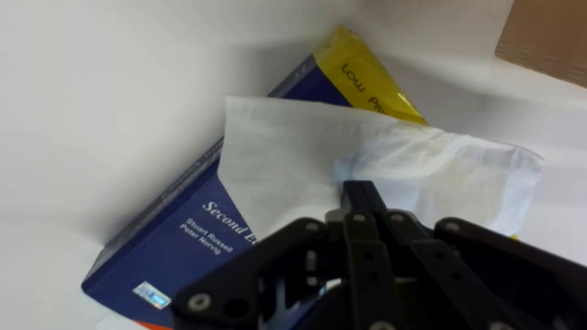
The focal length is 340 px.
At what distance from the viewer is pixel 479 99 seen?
22.4cm

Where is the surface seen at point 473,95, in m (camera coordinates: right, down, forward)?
(0.116, -0.047, 0.222)

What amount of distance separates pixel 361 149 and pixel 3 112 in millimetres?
214

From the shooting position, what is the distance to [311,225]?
12.0 cm

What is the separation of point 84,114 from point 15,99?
0.04 meters

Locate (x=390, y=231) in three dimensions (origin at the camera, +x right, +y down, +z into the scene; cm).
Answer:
(3.4, 2.3, 12.0)

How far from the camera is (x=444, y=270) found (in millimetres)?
91

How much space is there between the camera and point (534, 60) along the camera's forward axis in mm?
178

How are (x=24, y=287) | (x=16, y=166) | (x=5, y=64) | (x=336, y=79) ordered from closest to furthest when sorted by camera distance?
(x=336, y=79) → (x=5, y=64) → (x=16, y=166) → (x=24, y=287)

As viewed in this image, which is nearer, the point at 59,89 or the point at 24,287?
the point at 59,89

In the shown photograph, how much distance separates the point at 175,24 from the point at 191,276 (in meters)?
0.16

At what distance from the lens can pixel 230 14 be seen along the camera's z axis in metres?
0.19

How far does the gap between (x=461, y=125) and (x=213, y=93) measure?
0.17m

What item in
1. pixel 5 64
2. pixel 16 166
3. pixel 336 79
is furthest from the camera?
pixel 16 166

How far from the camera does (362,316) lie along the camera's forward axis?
0.237 ft

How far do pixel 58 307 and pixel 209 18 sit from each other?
0.880 ft

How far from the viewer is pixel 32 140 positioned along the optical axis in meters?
0.21

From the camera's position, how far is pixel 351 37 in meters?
0.18

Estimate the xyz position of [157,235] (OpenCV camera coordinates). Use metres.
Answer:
(-0.086, 0.043, 0.208)

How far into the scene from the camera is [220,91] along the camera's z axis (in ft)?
0.69

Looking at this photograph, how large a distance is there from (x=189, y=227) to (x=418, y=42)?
0.18 m

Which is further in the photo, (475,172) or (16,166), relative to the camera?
(16,166)

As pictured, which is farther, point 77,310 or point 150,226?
point 77,310
